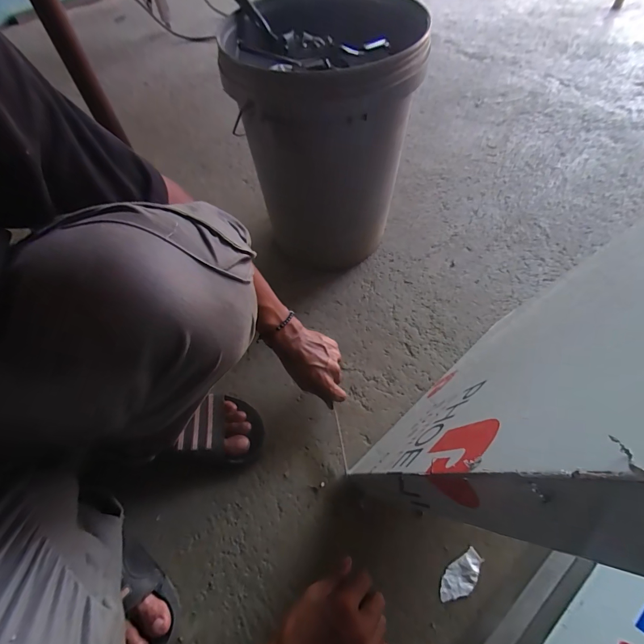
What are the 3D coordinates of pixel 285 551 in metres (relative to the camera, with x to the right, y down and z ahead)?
(-0.052, 0.325, 0.477)

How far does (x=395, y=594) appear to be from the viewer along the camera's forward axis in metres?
0.450

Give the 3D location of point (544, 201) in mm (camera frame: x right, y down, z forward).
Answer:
(538, -291, 839)

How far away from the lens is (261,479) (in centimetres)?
52.9

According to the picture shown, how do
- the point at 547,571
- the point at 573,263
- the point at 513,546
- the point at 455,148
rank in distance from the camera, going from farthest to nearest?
the point at 455,148, the point at 573,263, the point at 513,546, the point at 547,571

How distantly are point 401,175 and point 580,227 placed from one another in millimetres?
433

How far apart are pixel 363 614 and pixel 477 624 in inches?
8.06

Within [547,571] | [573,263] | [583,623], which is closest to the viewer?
[583,623]

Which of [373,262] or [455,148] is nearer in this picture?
[373,262]

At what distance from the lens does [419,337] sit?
2.143 feet

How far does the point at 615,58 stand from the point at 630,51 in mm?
74

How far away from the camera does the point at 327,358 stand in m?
0.529

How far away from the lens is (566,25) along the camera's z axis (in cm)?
132.6

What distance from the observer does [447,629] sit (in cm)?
43.3

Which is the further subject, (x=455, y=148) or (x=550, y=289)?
(x=455, y=148)

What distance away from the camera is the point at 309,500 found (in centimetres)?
51.0

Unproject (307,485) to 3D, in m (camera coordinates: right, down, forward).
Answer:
(-0.023, 0.252, 0.522)

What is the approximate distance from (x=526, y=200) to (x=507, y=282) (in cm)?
27.7

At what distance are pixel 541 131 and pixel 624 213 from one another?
0.343 metres

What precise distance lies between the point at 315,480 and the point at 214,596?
198 mm

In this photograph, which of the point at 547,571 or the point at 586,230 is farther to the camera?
the point at 586,230

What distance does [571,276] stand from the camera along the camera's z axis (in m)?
0.707

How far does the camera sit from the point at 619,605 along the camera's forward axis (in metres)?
0.342
